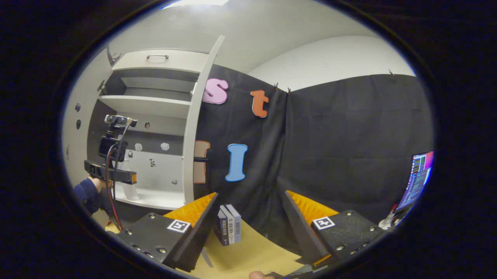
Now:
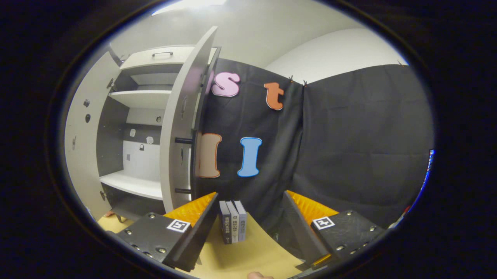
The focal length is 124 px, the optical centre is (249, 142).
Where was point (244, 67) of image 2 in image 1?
[232, 74]
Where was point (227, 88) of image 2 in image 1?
[216, 95]
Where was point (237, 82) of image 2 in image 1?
[225, 89]
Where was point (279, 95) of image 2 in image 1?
[264, 103]
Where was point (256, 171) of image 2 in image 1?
[242, 176]
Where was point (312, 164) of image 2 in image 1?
[295, 168]
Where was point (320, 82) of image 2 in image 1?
[303, 90]
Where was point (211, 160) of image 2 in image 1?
[200, 166]
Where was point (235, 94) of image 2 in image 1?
[223, 101]
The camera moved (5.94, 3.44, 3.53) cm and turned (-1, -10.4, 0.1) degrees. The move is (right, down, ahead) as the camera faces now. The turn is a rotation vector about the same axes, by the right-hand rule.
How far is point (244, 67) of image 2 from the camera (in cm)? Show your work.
Match in image 1: (232, 74)
Lens distortion: too large to triangulate
Estimated depth ≈ 80.8 cm
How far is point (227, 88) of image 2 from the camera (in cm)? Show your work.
Match in image 1: (216, 95)
Lens distortion: too large to triangulate
Estimated depth ≈ 74.3 cm
